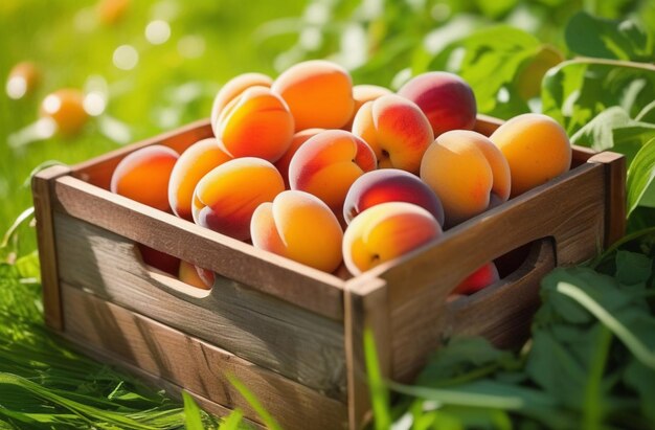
**1 inch: is the blurred fruit in background at 65,110 wider than that?**
Yes

**What's the distance from my viewpoint to the orange apricot at 386,234? Use inches. A rough figure will do.**
31 inches

**The blurred fruit in background at 65,110 or the pile of apricot at 343,167: which one is nearer the camera?**
The pile of apricot

